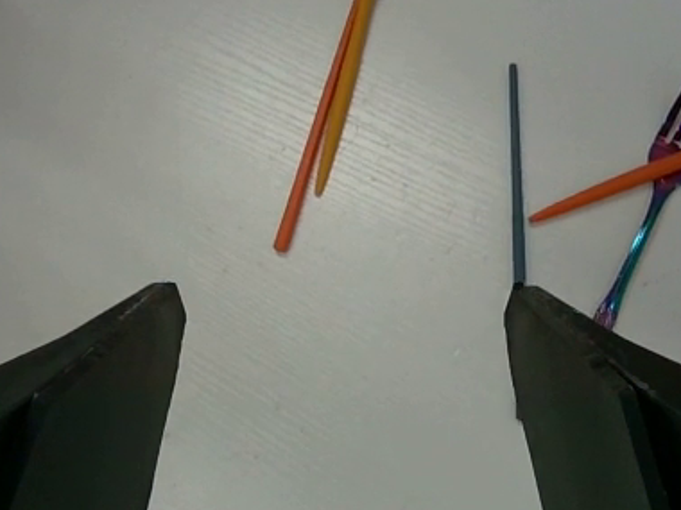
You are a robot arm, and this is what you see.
(1) Reading the image from left to right, which do you come to first, the orange stick at 310,160 or the iridescent fork at 667,185?
(A) the orange stick (B) the iridescent fork
Solution: A
(2) Told to pick the object farther left in the photo, which should the robot choose: the orange stick at 310,160 or the dark thin stick at 515,167?
(A) the orange stick (B) the dark thin stick
Solution: A
(3) To slide the dark thin stick at 515,167 away from the centre of the photo, which side of it should you push on, right or left?
(A) right (B) left
Solution: B
